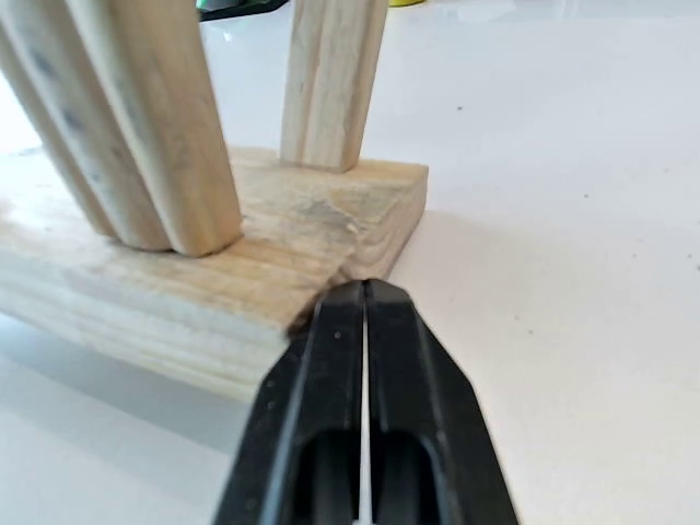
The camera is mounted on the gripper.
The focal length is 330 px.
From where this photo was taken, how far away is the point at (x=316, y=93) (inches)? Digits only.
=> 5.7
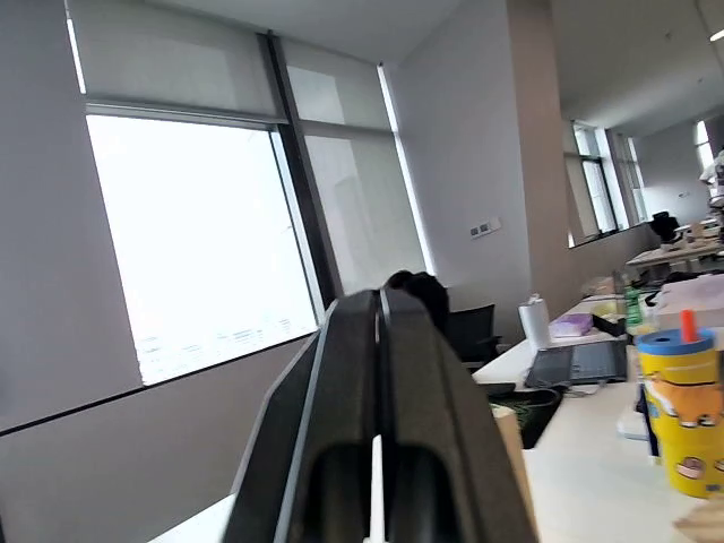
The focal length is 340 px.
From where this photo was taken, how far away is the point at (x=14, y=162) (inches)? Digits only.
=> 51.0
